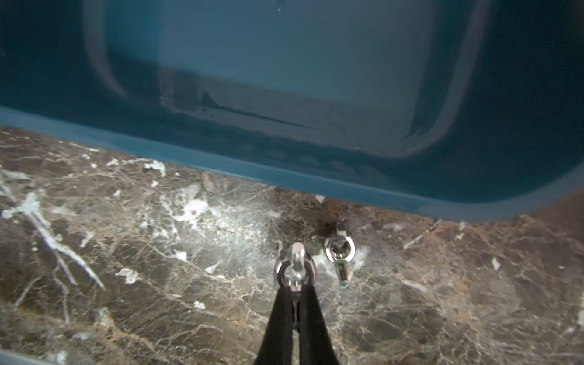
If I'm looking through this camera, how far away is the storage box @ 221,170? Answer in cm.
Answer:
6.6 cm
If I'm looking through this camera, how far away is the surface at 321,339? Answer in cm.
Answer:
6.2 cm
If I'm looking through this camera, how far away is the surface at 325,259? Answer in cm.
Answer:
14.0 cm
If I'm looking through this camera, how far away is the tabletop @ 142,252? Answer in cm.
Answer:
14.7 cm
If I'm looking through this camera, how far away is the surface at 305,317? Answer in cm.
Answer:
7.3 cm
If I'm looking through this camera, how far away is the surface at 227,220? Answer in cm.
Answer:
14.0 cm
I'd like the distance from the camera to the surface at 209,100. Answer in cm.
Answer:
12.4 cm
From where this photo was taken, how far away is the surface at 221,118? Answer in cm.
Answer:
12.5 cm
